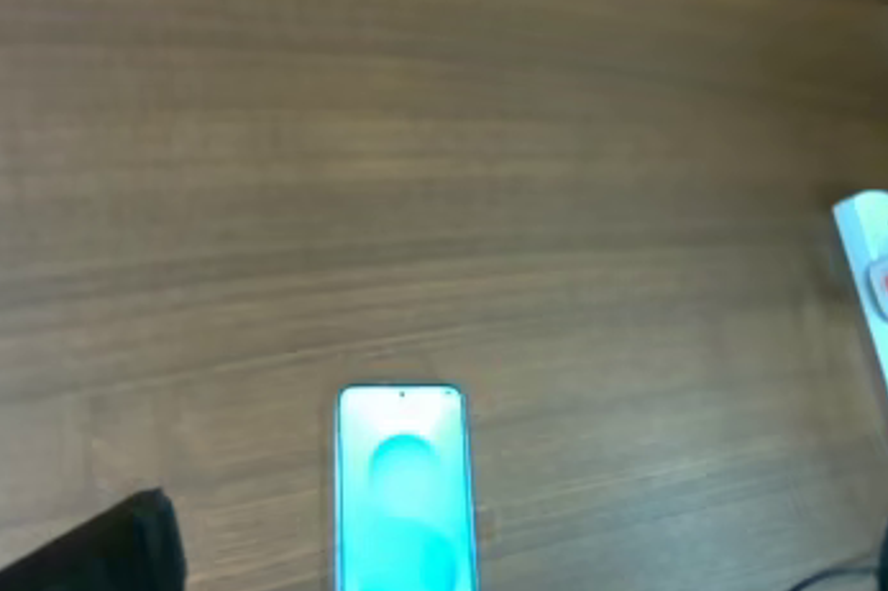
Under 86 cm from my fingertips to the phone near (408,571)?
yes
